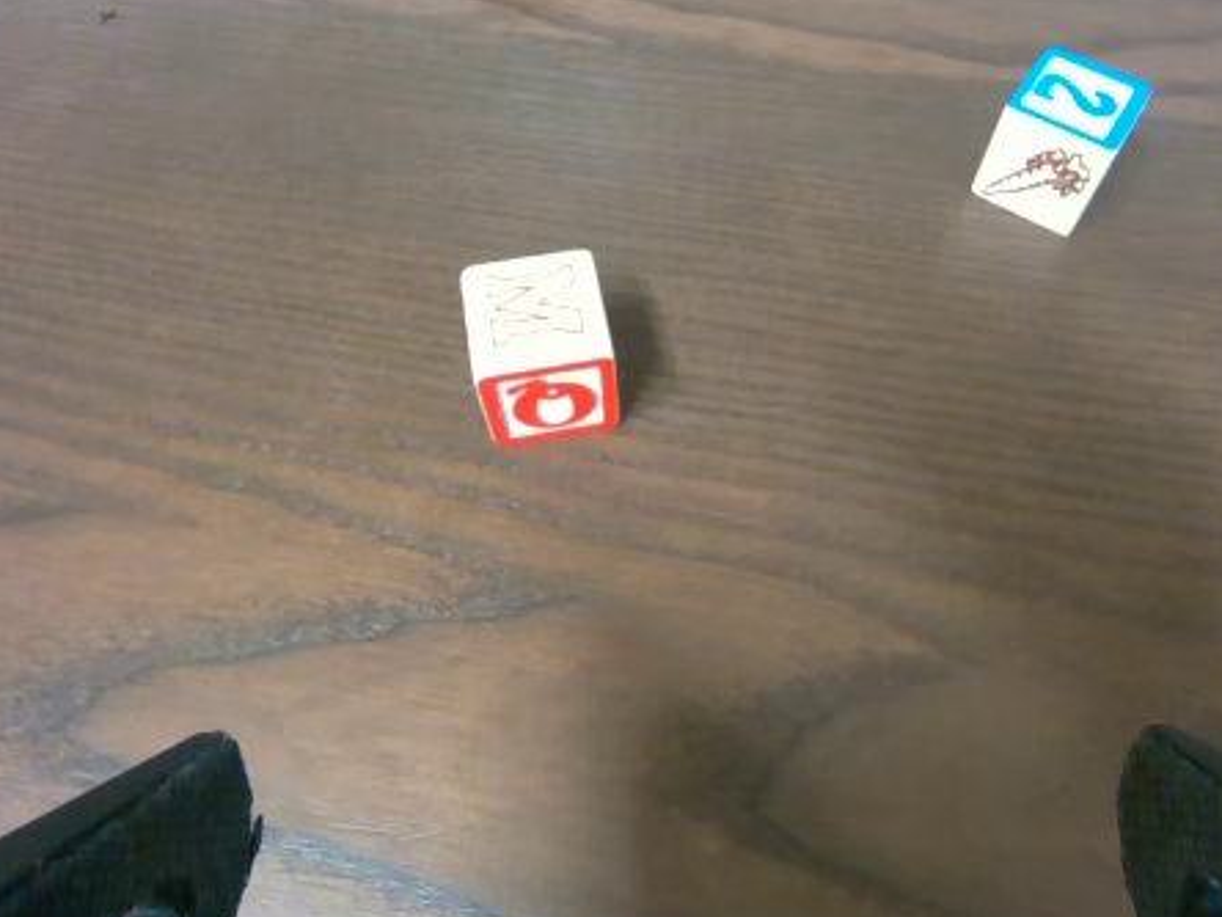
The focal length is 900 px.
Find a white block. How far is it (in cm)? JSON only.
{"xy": [540, 348], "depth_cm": 18.8}
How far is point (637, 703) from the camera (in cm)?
18.4
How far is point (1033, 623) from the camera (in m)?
0.192
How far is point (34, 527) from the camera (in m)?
0.201
